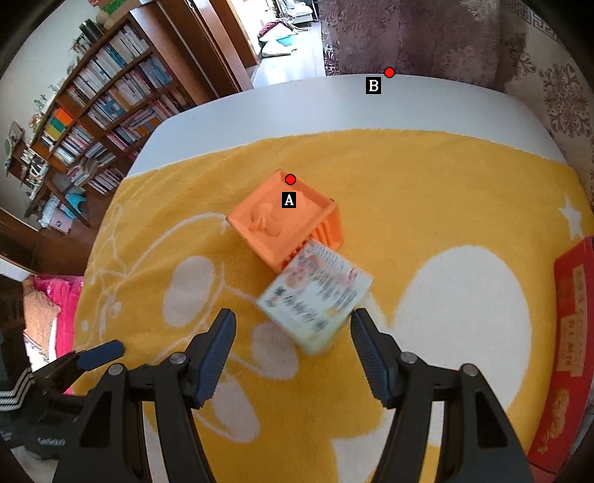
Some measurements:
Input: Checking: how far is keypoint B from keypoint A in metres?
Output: 0.368 m
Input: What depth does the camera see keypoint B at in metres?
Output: 0.292 m
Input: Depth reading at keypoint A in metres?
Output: 0.146 m
